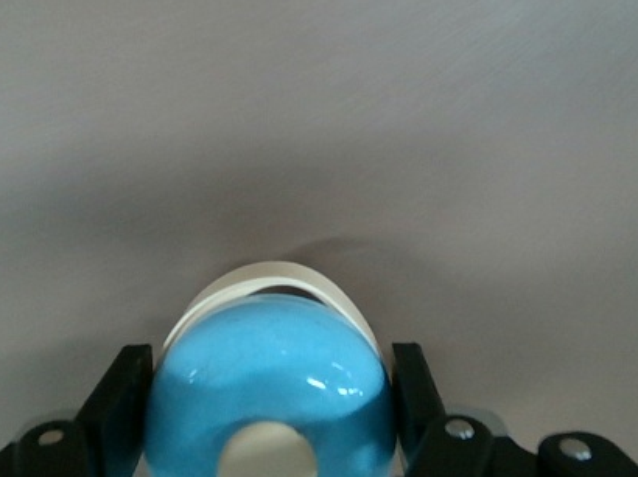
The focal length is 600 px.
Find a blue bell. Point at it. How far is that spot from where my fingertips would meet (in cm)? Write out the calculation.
Where the fingertips would meet: pixel (270, 369), depth ≈ 16.4 cm
Blue bell: pixel (269, 410), depth ≈ 11.8 cm
Ahead = object depth - fingertip depth = 11.8 - 16.4 = -4.6 cm
Right of the fingertips ≈ 0.3 cm
Down from the fingertips ≈ -0.8 cm
Straight-line distance = √(ahead² + right² + down²) = √((-4.6)² + 0.3² + (-0.8)²) = 4.7 cm
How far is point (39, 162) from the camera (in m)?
0.183
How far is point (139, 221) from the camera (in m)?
0.184
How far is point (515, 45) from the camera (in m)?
0.175
